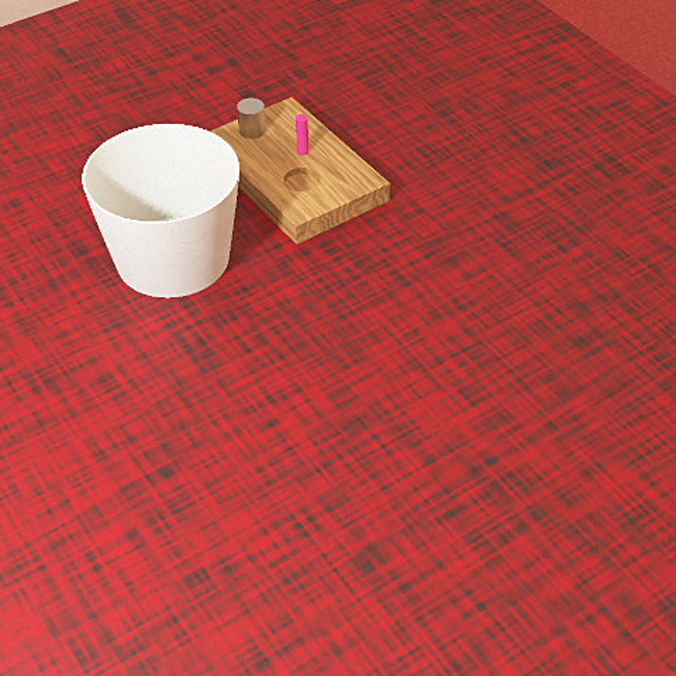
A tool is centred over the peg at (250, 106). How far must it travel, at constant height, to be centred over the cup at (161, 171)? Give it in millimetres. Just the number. 107
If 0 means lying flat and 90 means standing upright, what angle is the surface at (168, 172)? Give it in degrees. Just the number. 81
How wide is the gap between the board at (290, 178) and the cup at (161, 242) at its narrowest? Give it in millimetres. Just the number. 29
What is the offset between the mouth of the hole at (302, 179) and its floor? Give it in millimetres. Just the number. 4
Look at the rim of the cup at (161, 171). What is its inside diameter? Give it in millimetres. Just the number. 81
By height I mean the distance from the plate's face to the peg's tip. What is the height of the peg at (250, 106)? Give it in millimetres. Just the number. 18
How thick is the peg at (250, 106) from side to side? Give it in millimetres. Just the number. 16
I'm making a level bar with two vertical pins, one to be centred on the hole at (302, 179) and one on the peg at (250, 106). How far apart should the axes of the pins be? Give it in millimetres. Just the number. 57
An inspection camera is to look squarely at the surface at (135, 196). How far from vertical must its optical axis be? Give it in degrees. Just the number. 81
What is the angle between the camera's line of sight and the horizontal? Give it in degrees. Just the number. 47
